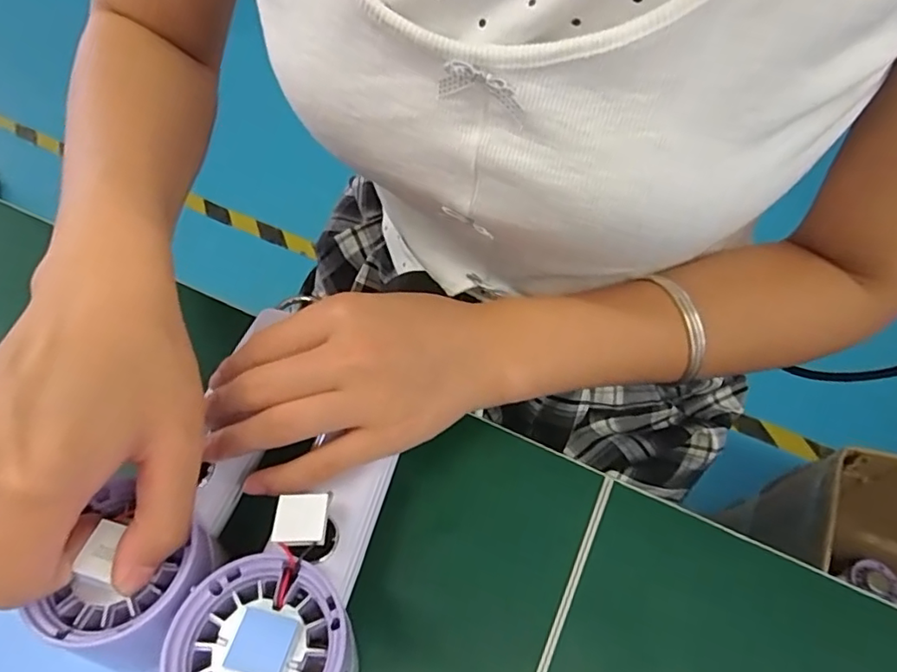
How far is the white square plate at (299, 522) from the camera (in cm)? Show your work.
Edges: (273, 520), (327, 520)
True size: about 2.2 cm
Size in pixels = 327 - 273 = 54 px
Focal length: about 570 px
Distance from the camera = focal length * true size / size in pixels = 570 * 2.2 / 54 = 23.2 cm
